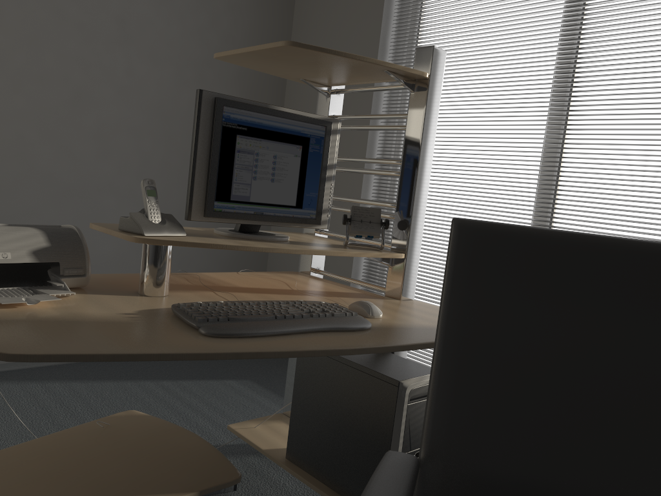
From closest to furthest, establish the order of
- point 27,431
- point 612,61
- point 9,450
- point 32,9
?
1. point 9,450
2. point 27,431
3. point 612,61
4. point 32,9

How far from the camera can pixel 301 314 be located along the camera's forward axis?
1414 millimetres

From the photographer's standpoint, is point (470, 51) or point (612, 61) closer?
point (612, 61)

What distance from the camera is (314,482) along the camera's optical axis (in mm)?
1830

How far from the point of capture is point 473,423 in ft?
2.61

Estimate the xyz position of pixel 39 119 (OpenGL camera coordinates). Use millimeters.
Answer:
(-1421, 626, -2797)

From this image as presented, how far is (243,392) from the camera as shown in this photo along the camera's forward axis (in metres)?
2.91

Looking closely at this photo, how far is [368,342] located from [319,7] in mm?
2799

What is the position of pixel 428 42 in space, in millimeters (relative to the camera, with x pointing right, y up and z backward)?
(538, 1127, -3148)

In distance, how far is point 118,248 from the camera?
3159mm

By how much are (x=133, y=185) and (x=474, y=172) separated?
72.4 inches

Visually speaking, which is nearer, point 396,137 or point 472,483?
point 472,483

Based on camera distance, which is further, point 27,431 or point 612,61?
point 612,61

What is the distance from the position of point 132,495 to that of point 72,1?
8.00ft

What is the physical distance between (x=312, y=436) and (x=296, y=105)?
238 centimetres

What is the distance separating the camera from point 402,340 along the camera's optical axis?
1368mm

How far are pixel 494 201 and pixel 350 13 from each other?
1.46 m

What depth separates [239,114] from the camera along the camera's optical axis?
169cm

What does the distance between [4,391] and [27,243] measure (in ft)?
5.05

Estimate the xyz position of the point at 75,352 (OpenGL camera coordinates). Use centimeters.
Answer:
(-45, -18, -101)

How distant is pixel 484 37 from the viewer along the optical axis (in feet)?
9.01

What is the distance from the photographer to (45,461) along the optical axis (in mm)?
1496

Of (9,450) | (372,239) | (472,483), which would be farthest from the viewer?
(372,239)
